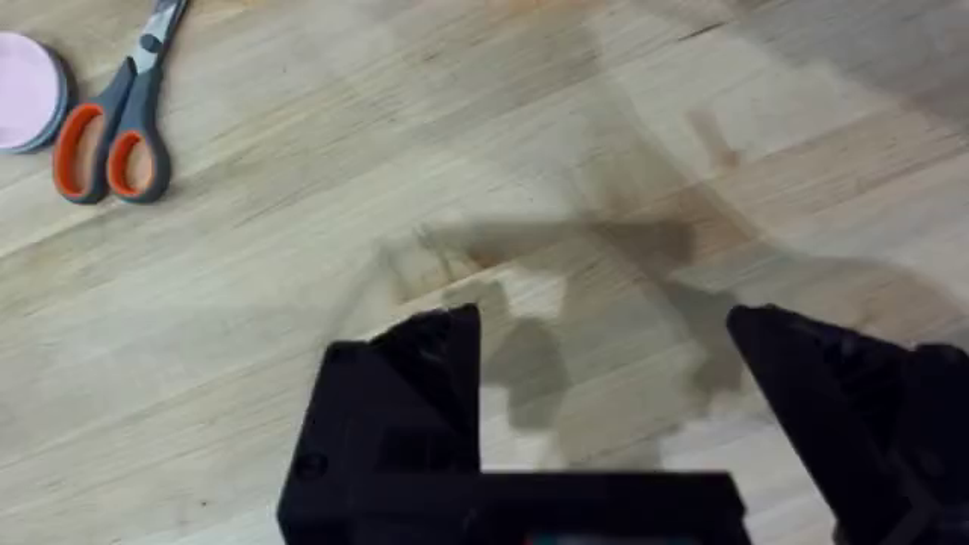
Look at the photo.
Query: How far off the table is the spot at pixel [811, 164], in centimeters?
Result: 0.0 centimeters
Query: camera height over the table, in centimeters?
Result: 36.3 centimeters
